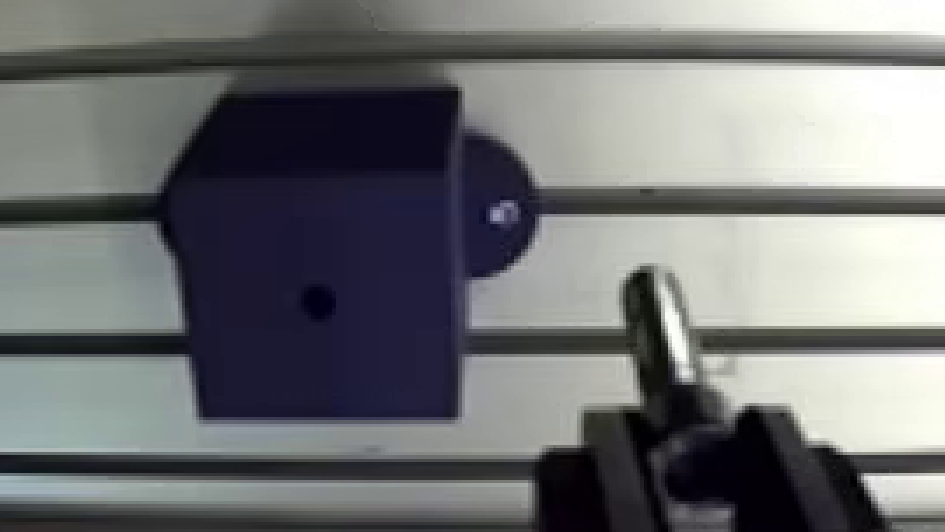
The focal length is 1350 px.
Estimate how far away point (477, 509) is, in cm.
47.6
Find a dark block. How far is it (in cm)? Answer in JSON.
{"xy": [309, 208], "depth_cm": 34.6}
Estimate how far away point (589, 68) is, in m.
0.397
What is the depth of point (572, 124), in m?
0.405
